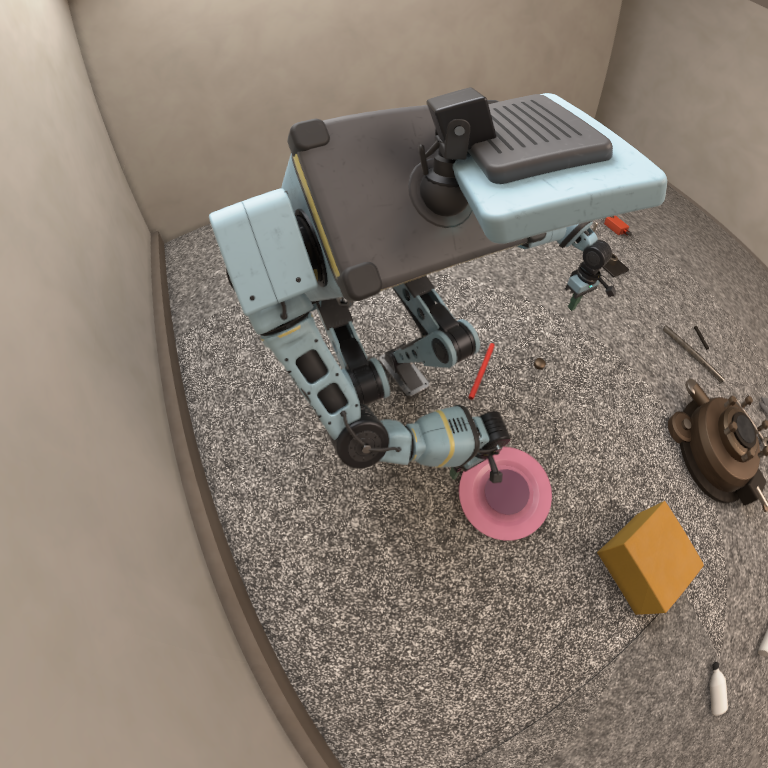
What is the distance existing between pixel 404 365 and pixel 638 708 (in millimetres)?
1431

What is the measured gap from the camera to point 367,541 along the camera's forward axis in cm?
99.0

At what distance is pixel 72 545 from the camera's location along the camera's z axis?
1.237 feet

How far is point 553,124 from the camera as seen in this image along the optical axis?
331 mm

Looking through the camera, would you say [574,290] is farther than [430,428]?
Yes

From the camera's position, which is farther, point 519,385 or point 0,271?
point 519,385

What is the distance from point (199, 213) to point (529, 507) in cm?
216.7

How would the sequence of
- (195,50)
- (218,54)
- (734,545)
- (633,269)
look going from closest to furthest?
(734,545) < (195,50) < (218,54) < (633,269)

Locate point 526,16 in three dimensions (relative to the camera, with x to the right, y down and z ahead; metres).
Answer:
(0.955, -2.463, 1.462)

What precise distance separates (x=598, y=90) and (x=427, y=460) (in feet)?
11.913

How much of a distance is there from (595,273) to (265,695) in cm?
142.2

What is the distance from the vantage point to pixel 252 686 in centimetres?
64.6

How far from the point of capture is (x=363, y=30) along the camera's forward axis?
1.325 meters

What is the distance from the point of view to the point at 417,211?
0.443 metres

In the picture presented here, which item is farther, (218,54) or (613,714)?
(218,54)

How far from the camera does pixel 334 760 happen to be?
2.004ft

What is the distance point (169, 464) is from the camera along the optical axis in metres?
0.939

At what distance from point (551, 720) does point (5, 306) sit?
1.576 m

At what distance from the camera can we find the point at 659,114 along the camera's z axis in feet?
7.190

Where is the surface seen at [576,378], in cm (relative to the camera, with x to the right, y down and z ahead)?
(73.5, -2.1, 128.2)

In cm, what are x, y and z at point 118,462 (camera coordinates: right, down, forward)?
(-57.4, 17.0, 64.5)

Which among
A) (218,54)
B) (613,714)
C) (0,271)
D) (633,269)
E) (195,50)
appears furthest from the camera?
(633,269)

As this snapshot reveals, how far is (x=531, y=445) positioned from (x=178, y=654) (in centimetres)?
113.0
